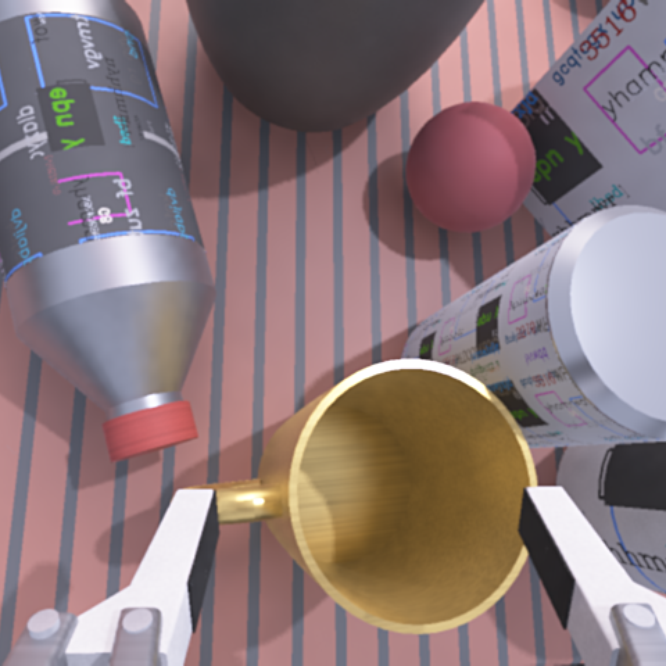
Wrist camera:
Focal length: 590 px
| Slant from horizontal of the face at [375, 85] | 82 degrees |
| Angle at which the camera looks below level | 71 degrees |
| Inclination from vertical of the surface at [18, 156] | 60 degrees |
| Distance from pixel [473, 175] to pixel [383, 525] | 14.8 centimetres |
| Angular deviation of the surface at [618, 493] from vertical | 0 degrees |
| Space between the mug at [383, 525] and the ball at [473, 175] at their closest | 8.6 centimetres |
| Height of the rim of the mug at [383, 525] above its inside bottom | 8.9 centimetres |
